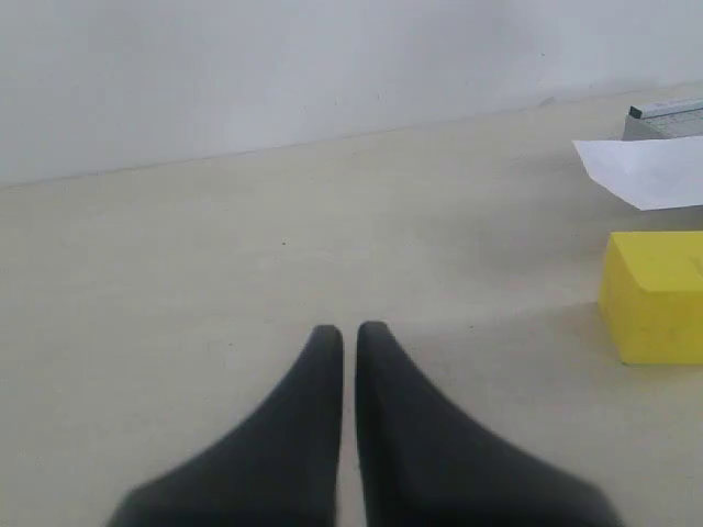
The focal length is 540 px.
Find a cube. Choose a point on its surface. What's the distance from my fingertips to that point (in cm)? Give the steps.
Where the fingertips would meet: pixel (356, 383), depth ≈ 12.0 cm
Cube: pixel (655, 294), depth ≈ 31.2 cm
Ahead = object depth - fingertip depth = 31.2 - 12.0 = 19.2 cm
Right of the fingertips ≈ 17.3 cm
Down from the fingertips ≈ 0.0 cm
Distance = √(ahead² + right² + down²) = √(19.2² + 17.3² + 0.0²) = 25.8 cm
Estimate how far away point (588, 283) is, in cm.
41.1
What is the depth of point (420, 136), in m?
0.675
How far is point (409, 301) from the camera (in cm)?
41.3
